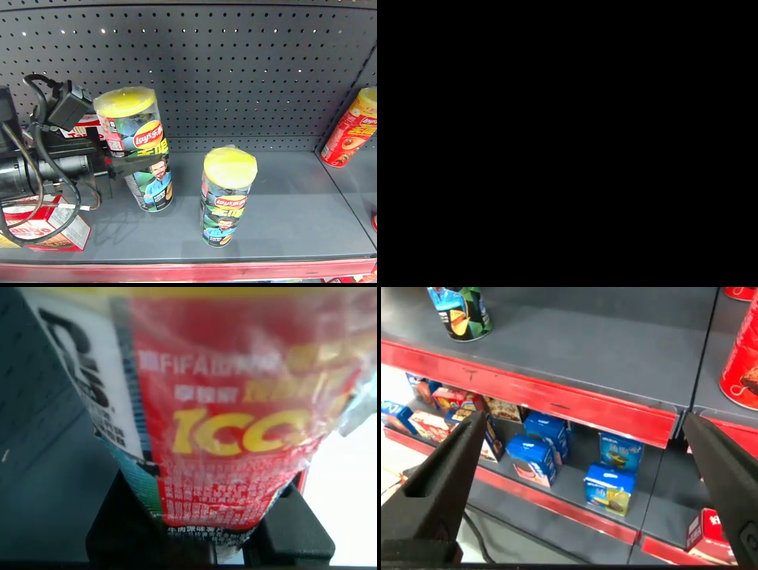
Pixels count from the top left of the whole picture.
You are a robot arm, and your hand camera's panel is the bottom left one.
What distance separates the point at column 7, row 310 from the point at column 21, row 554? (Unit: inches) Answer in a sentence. I get 8.8 in.
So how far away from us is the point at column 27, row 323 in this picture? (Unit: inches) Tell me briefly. Somewhere near 9.2 in.
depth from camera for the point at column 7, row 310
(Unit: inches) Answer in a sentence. It's 8.4 in away.
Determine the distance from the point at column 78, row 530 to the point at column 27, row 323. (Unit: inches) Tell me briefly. Roughly 8.2 in in a straight line.
